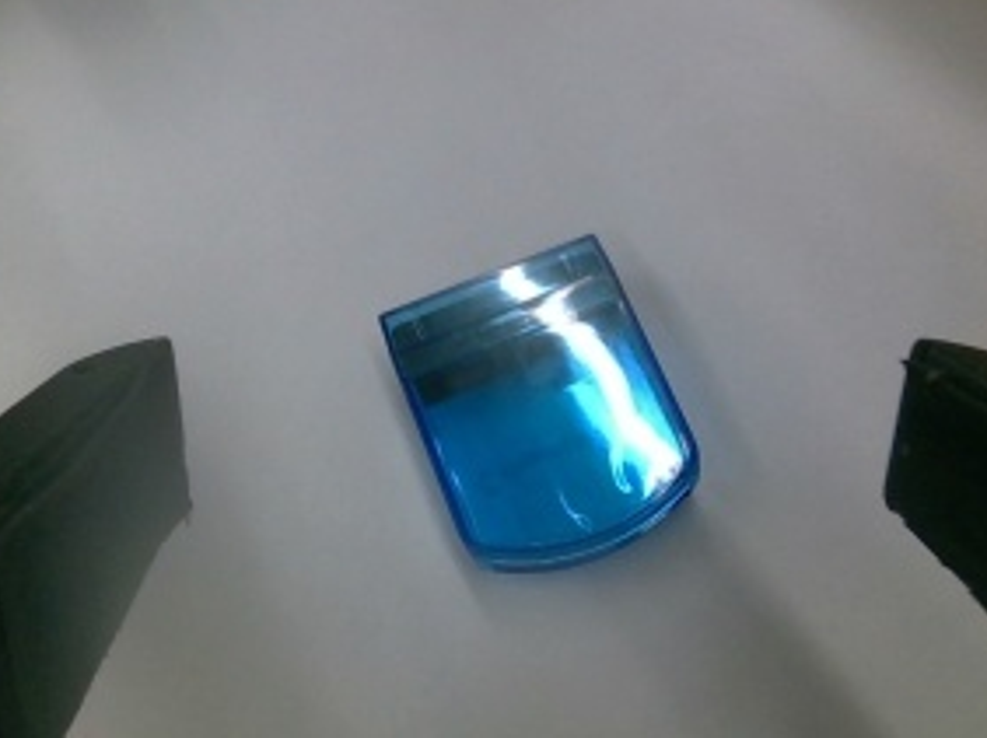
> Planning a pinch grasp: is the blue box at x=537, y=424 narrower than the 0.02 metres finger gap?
no
